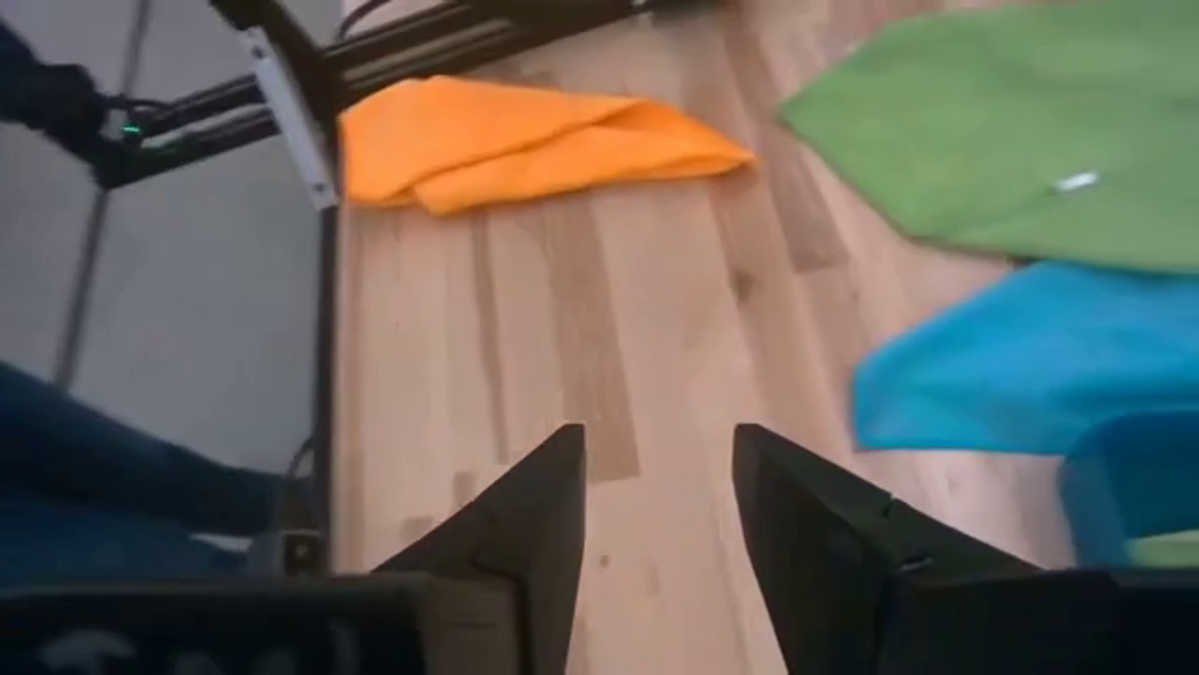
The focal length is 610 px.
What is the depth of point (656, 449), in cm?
40.7
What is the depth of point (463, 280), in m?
0.493
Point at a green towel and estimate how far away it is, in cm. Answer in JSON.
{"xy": [997, 105], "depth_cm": 42.6}
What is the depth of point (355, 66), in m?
0.596
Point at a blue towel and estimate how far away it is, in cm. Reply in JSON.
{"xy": [1063, 353], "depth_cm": 35.3}
